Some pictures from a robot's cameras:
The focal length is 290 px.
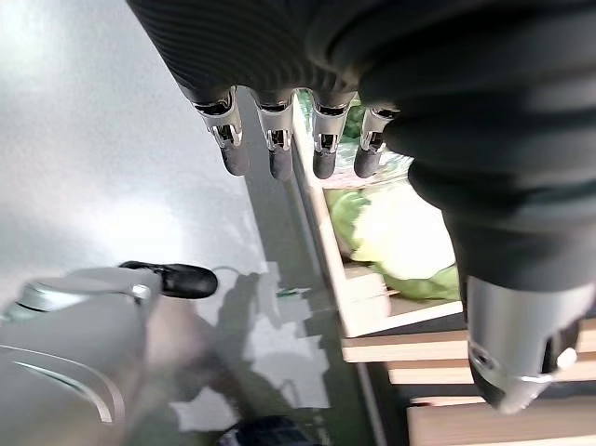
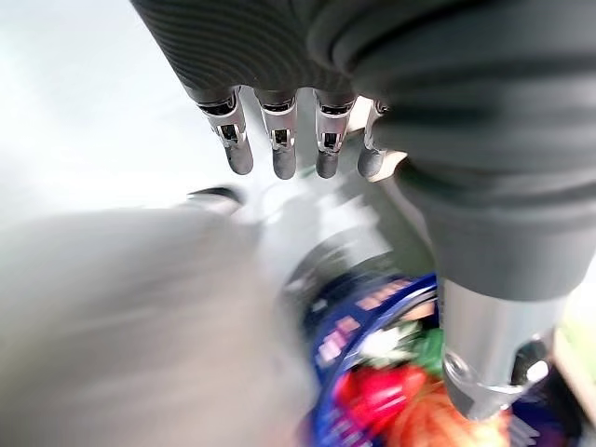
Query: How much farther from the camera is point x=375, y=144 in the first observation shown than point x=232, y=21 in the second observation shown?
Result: 0.093m
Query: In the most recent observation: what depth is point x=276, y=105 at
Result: 0.133m
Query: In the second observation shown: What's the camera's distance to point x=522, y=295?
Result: 0.069m
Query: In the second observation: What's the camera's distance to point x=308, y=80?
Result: 0.078m
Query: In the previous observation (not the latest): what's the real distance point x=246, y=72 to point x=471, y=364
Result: 0.102m
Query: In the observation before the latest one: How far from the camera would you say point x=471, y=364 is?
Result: 0.081m
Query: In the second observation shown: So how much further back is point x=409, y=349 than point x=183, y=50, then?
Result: 0.464m
